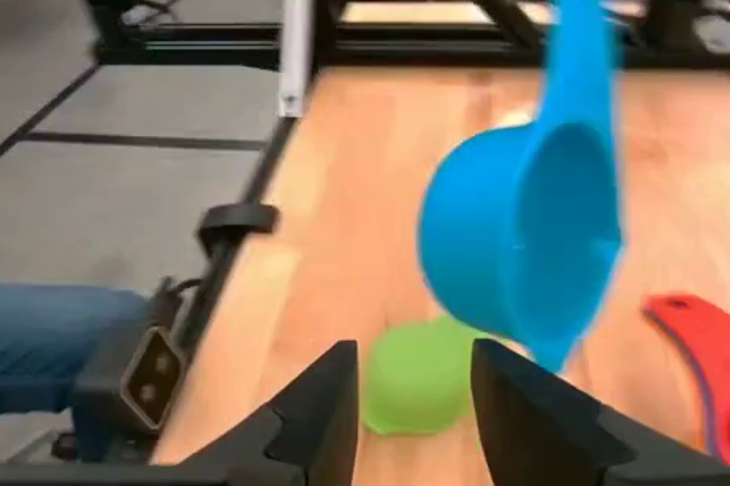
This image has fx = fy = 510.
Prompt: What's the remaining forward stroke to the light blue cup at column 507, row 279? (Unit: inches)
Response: 1.3 inches

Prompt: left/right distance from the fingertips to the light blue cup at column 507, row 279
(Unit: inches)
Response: Right: 1.1 inches

